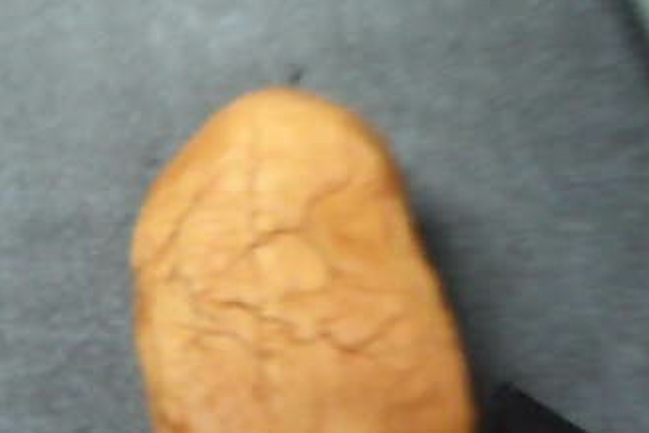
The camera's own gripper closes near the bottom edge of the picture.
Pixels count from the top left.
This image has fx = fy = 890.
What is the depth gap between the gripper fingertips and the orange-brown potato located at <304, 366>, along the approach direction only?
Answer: 0.5 cm
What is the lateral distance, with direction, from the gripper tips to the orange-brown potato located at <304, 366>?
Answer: right: 0.9 cm
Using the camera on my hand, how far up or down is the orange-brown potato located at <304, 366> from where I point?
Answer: up: 0.5 cm
